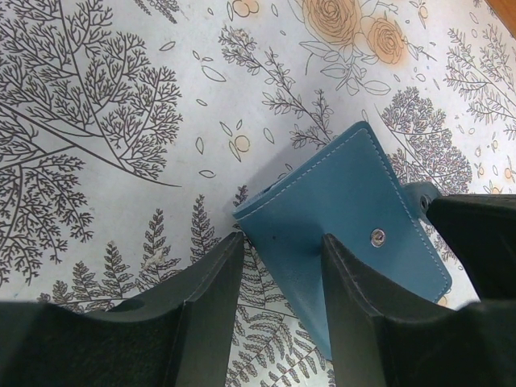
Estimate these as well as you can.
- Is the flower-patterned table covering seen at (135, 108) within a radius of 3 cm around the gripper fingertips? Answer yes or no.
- No
